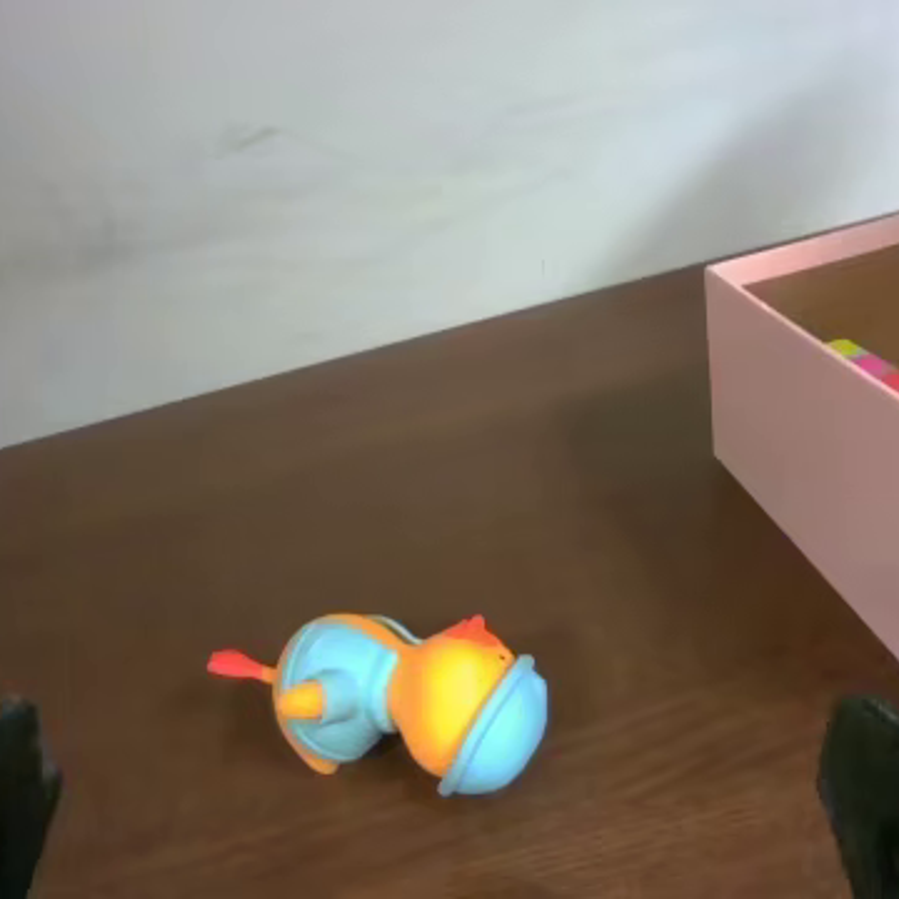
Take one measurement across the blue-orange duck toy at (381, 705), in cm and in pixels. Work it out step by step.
Real span ≈ 9.3 cm
Opposite edges: (275, 705), (545, 705)
Span in pixels = 545 - 275 = 270 px
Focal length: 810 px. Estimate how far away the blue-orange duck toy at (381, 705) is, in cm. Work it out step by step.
Depth = focal length · real span / span in pixels = 810 · 9.3 / 270 = 27.9 cm
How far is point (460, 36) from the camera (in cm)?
53.5
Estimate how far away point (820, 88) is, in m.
0.583
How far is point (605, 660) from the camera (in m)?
0.316
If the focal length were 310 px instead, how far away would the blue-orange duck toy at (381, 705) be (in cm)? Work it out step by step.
Depth = focal length · real span / span in pixels = 310 · 9.3 / 270 = 10.7 cm
